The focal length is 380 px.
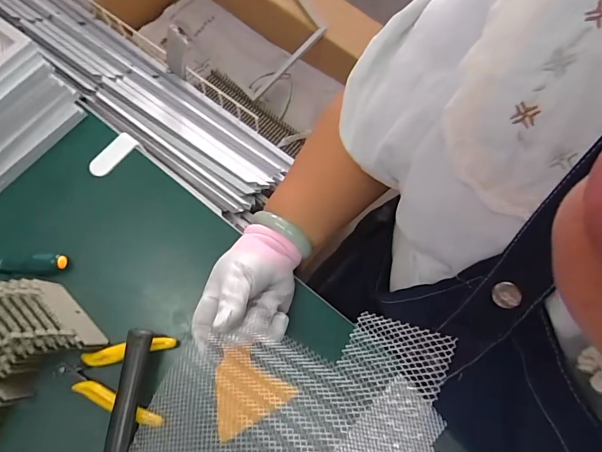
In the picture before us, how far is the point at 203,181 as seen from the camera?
0.599 meters

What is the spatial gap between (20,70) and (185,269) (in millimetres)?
319

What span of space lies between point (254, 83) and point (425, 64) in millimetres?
698

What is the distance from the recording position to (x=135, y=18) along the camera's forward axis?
37.19 inches

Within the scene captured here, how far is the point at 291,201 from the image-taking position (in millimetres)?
390

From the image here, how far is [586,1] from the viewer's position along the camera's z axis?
0.154 meters

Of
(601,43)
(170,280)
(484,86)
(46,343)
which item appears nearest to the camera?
(601,43)

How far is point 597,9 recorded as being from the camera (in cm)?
15.3

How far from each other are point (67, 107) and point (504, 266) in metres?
0.490

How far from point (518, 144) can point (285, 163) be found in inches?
18.78

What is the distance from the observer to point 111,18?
758 millimetres

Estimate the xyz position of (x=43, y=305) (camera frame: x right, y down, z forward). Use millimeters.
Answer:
(-236, 73, 352)

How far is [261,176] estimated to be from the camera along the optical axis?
609 millimetres

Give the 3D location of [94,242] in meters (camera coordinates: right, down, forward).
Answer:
(-0.291, 0.023, 0.543)

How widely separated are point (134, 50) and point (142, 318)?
50.4cm

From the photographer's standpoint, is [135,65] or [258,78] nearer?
[135,65]

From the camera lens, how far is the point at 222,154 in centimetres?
61.8

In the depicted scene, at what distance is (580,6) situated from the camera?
155 millimetres

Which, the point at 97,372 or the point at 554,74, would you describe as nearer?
the point at 554,74

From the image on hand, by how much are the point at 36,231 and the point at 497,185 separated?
54.7cm

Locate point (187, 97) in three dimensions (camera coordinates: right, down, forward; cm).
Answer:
(-20.2, -22.8, 68.0)

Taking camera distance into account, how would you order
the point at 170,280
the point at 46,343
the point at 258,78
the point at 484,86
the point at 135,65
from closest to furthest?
the point at 484,86
the point at 46,343
the point at 170,280
the point at 135,65
the point at 258,78

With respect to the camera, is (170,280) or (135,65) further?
(135,65)
